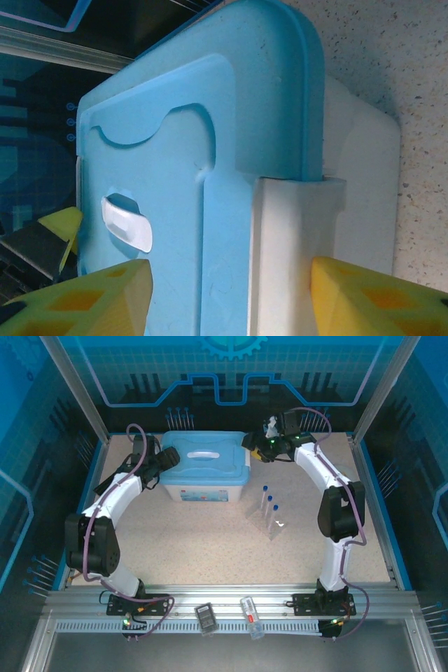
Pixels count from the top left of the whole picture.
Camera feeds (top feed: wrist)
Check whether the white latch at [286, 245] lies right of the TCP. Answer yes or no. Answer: yes
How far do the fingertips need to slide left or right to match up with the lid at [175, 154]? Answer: left: 3.0 cm
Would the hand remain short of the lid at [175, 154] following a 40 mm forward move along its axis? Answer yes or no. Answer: yes
